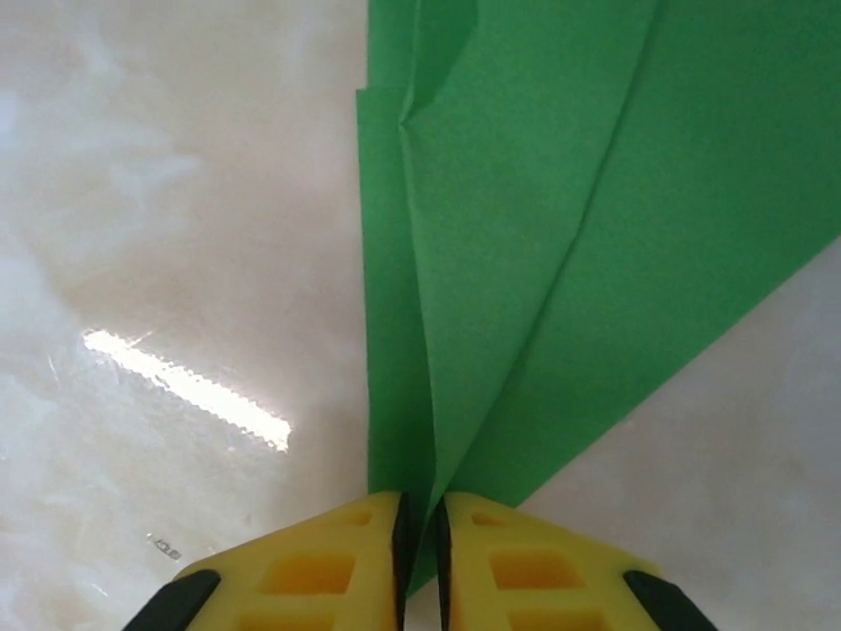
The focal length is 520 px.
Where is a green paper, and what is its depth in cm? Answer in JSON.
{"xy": [597, 178], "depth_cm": 8.5}
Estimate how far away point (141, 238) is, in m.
0.089
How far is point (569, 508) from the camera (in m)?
0.094
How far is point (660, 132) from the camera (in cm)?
8.4
